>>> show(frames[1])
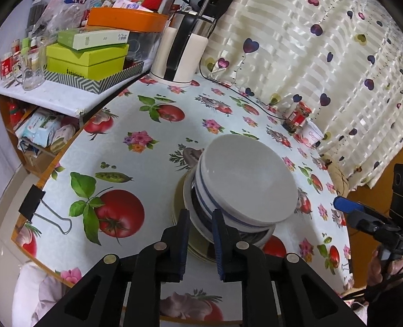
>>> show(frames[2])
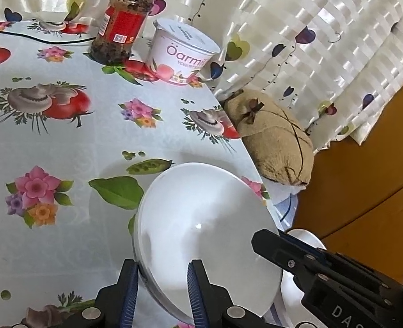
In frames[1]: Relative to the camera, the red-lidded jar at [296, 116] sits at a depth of 56.0 cm.
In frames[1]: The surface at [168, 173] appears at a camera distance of 25.5 cm.
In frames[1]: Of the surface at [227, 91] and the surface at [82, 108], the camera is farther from the surface at [227, 91].
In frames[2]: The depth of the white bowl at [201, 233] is 16.9 cm.
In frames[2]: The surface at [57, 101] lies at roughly 23.3 cm from the camera.
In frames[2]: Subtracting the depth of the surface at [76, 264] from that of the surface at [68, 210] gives 2.3 cm.
